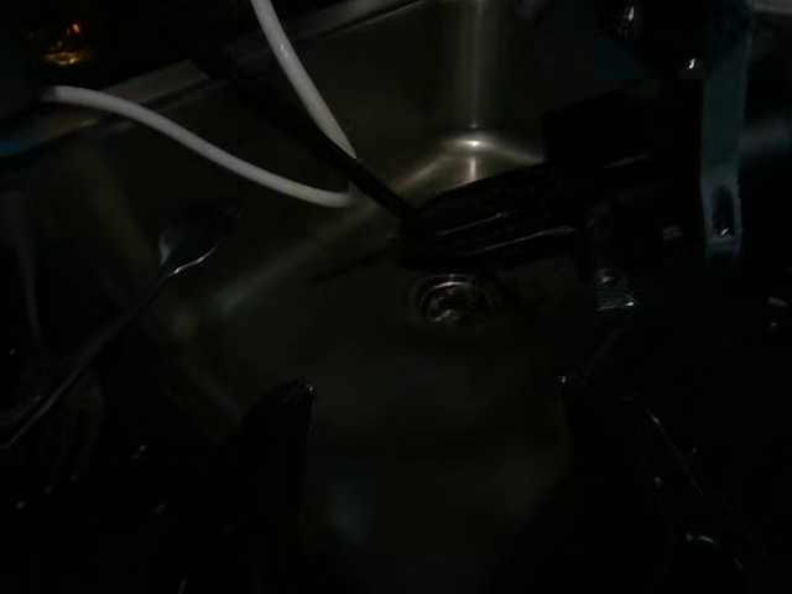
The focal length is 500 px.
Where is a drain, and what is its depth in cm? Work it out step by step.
Location: (454, 302)
Edge pixels: (411, 301), (499, 301)
Size in the image = 499 − 411 = 88 px
Real size ≈ 8.4 cm
Distance = focal length × real size / size in the image = 500 × 8.4 / 88 = 47.7 cm
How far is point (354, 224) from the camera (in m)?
0.557
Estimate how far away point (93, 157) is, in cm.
33.4
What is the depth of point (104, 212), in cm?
33.8
